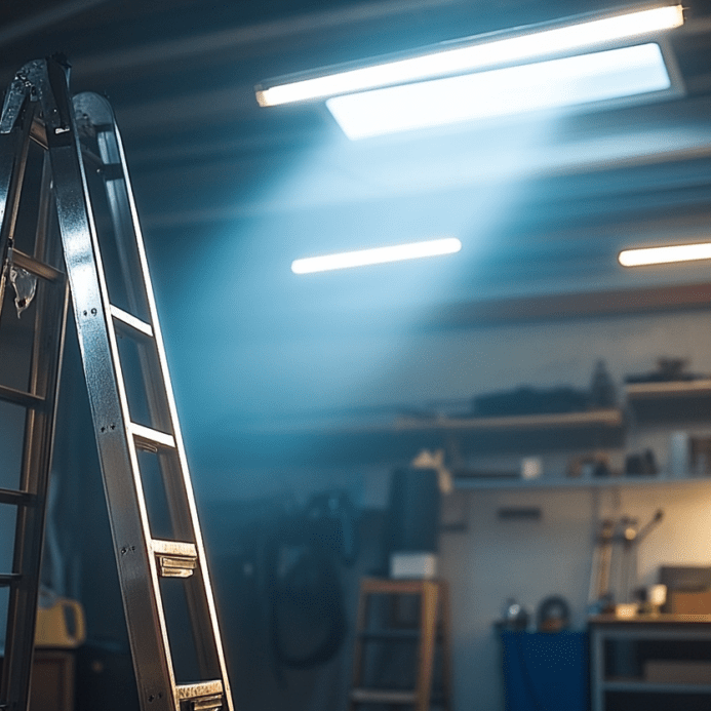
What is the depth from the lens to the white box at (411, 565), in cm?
714.6
